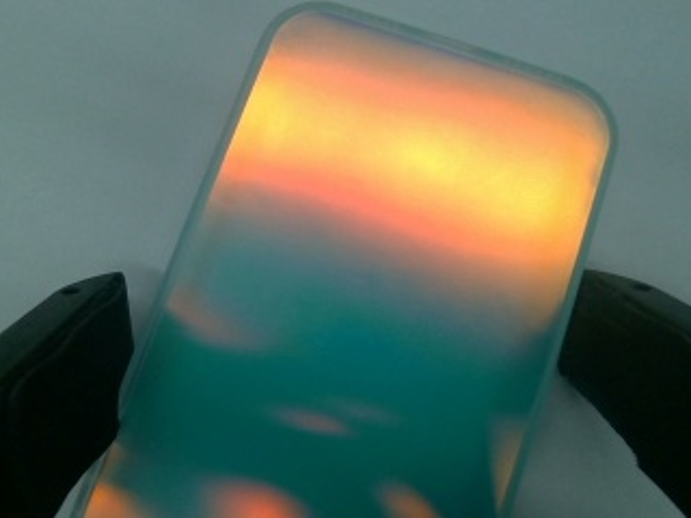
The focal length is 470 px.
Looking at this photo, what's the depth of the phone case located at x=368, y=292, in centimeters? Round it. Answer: 9
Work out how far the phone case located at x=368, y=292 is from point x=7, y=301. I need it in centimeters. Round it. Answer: 8
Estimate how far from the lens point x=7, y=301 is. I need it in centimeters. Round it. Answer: 9
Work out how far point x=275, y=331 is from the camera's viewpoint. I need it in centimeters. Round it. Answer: 9
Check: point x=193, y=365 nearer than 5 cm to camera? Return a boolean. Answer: False
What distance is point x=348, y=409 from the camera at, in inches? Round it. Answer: 3
